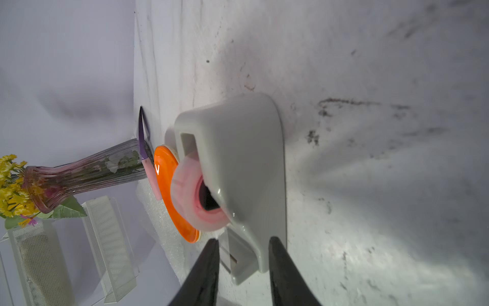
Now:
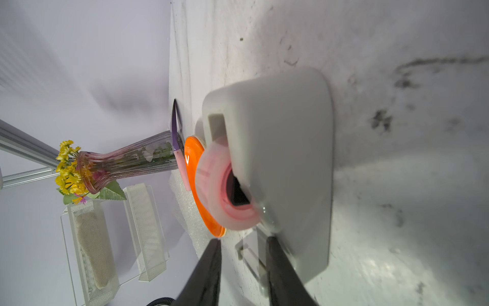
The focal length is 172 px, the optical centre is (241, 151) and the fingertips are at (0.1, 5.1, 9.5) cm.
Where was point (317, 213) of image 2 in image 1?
[275, 209]
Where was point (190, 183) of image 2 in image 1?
[161, 192]
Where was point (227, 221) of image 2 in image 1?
[201, 224]
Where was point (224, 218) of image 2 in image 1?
[198, 222]
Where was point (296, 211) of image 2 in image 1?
[259, 209]
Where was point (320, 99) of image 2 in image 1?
[271, 120]
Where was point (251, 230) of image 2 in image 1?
[223, 230]
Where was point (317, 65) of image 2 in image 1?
[269, 93]
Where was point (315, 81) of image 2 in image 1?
[267, 106]
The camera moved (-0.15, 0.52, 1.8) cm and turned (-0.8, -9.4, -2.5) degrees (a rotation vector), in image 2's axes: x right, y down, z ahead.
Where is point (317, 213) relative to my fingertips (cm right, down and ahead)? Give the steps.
Same point in image 1: (275, 209)
Lens distortion: small
With the camera's turn undone = (275, 209) rotated by (0.8, 9.4, 2.5) degrees = (303, 211)
Disparity in x = 303 - 317 = -14 px
Pixels from centre = 303 - 241 = 62 px
Depth = (focal length × move right - pixels from centre × move ahead) / disparity = (172 × (-0.15) - 62 × 1.8) / (-14) = (-25.8 - 111.6) / (-14) = -137.4 / (-14) = 9.8 cm
Right of the camera ≈ 4.4 cm
Down from the camera ≈ 3.3 cm
From the fingertips = (right, down, depth) - fingertips = (4.4, 3.3, 9.8) - (0.1, 5.1, 9.5) = (4.3, -1.8, 0.3) cm
Would closing now pinch that exact spot? maybe
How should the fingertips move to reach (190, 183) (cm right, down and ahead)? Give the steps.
Same point in image 1: (161, 192)
Lens distortion: small
With the camera's turn undone = (161, 192) rotated by (0.8, 9.4, 2.5) degrees = (192, 184)
Disparity in x = 192 - 190 = 2 px, too small to triangulate
Depth ≈ 33.1 cm
Right of the camera ≈ -9.9 cm
Down from the camera ≈ 5.7 cm
From the fingertips = (right, down, depth) - fingertips = (-9.9, 5.7, 33.1) - (0.1, 5.1, 9.5) = (-10.0, 0.6, 23.6) cm
Would closing now pinch that exact spot? no
